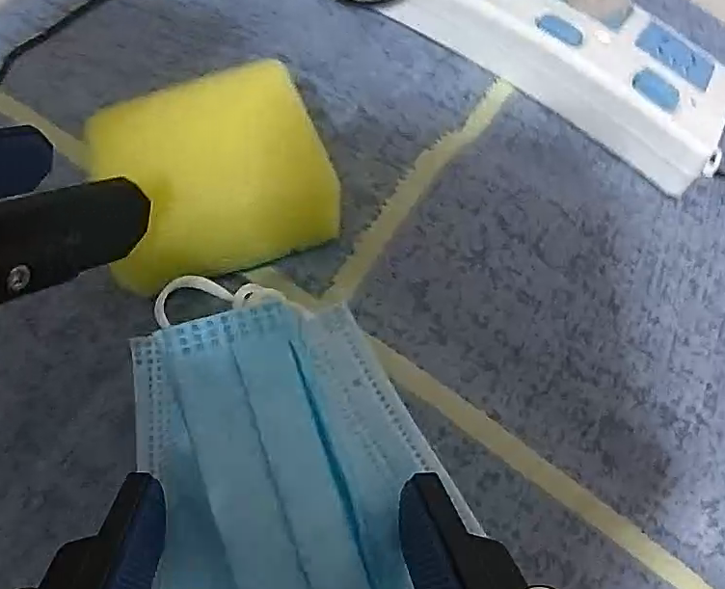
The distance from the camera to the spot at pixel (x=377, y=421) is 12 cm.
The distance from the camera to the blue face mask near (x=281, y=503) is 10 cm.
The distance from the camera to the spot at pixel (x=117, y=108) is 15 cm.
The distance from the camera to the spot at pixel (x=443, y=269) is 17 cm.
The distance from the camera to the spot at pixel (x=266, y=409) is 11 cm.
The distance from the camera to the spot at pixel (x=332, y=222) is 15 cm.
